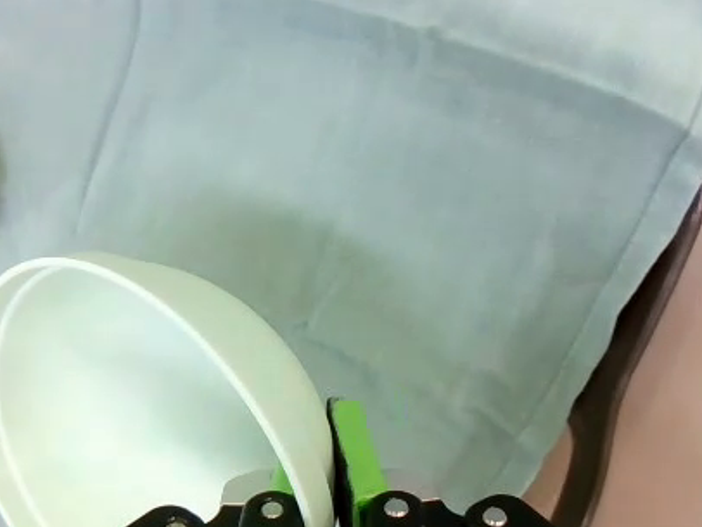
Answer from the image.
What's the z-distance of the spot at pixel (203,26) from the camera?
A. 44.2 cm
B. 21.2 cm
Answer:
B
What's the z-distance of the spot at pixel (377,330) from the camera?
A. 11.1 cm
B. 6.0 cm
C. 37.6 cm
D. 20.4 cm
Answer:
D
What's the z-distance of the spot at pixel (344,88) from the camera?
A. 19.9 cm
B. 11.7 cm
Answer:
A
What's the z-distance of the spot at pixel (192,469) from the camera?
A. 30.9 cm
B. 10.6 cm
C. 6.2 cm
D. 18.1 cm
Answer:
D
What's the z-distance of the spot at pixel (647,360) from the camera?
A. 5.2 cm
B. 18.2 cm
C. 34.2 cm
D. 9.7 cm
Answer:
B
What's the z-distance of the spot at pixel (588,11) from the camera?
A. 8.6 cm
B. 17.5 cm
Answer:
B
